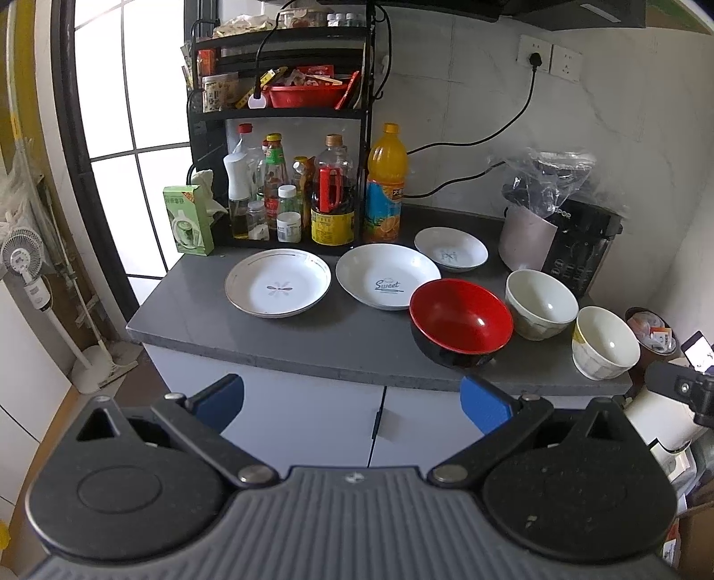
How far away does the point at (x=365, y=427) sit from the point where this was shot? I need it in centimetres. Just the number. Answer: 63.1
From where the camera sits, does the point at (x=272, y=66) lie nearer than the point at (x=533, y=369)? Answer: No.
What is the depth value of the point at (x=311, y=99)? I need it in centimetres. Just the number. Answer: 56.0
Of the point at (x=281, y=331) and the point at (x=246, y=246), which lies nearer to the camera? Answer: point at (x=281, y=331)
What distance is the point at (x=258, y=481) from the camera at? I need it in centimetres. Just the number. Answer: 5.6
